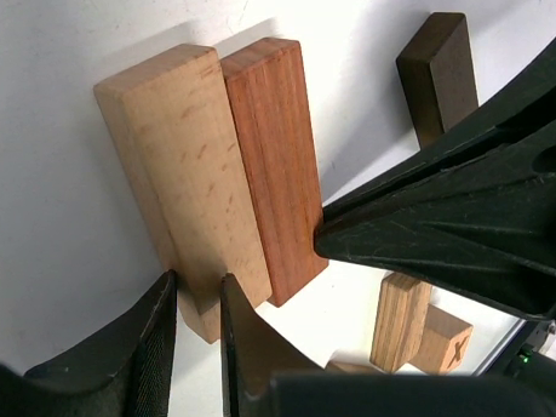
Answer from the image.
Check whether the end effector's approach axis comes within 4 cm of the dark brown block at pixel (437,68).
Nope.
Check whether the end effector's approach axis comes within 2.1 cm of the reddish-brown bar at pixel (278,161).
Nope.
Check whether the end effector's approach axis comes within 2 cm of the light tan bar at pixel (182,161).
Nope.
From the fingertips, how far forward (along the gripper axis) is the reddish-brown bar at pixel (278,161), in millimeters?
28 mm or so.
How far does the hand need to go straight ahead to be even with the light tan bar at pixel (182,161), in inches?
Close to 0.4 in.
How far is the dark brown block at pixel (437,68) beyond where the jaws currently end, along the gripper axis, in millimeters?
Approx. 87 mm.
